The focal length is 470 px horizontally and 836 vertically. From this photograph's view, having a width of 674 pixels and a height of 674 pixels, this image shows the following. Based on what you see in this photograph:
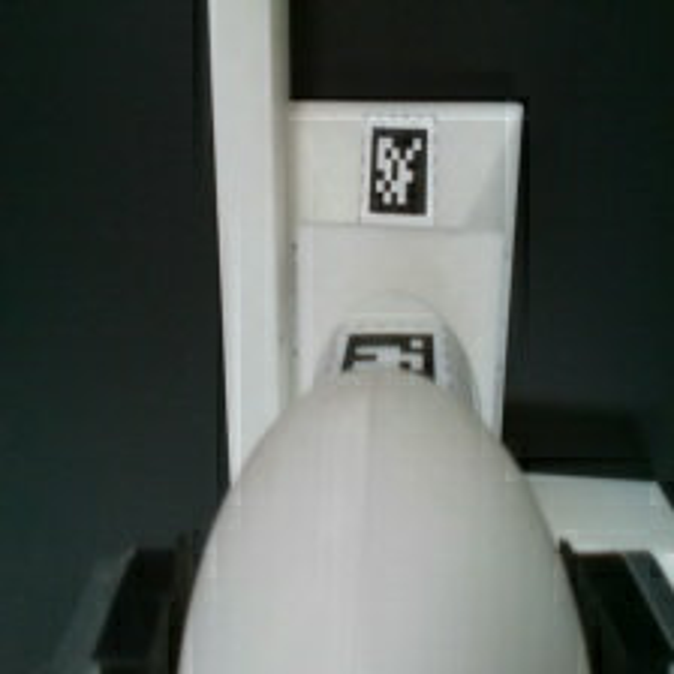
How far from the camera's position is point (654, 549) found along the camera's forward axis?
0.172 meters

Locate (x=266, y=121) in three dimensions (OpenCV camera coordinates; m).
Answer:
(-0.025, -0.039, 0.158)

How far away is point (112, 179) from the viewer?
0.200 metres

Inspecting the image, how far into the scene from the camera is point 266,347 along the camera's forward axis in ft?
0.567

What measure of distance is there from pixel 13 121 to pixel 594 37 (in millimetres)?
231

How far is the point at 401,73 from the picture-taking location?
0.593ft

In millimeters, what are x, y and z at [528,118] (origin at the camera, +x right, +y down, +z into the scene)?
(70, -45, 179)

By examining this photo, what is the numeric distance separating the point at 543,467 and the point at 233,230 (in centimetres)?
13.9

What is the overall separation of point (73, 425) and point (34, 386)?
0.80 inches

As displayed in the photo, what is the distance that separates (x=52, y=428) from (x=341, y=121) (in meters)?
0.160

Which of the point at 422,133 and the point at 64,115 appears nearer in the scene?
the point at 422,133

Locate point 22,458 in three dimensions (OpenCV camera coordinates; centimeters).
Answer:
(-15.3, 3.4, 22.8)

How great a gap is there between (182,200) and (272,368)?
0.061m

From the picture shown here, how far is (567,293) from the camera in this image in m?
0.189

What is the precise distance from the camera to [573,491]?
19.5 cm

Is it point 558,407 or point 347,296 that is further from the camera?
point 558,407

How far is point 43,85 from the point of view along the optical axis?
196 mm

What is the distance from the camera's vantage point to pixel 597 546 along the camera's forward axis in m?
0.162

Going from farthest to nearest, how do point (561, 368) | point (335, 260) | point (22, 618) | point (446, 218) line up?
1. point (22, 618)
2. point (561, 368)
3. point (446, 218)
4. point (335, 260)

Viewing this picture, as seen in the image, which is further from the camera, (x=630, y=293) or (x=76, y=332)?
(x=76, y=332)

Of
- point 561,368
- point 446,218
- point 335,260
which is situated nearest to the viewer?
point 335,260

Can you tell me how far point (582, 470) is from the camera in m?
0.201

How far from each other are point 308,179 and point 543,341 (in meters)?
0.101
